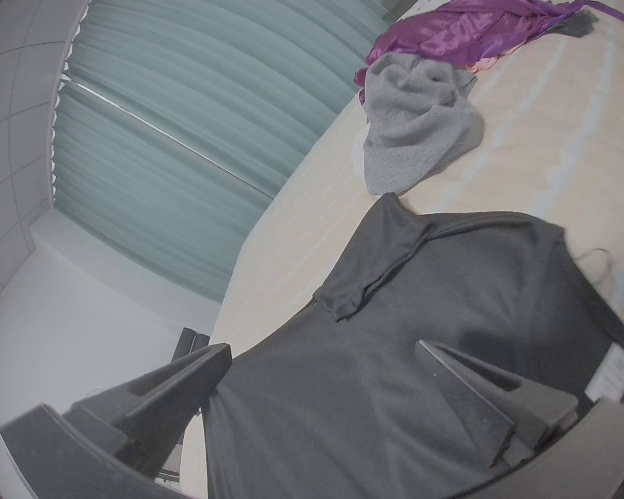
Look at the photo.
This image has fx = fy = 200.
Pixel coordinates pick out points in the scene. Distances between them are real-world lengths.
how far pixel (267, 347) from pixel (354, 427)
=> about 212 millimeters
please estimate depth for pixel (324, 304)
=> about 236 millimeters
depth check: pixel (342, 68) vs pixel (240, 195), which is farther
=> pixel (240, 195)
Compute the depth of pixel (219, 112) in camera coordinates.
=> about 1148 millimeters
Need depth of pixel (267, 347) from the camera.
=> about 313 millimeters
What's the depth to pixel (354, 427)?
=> about 131 millimeters
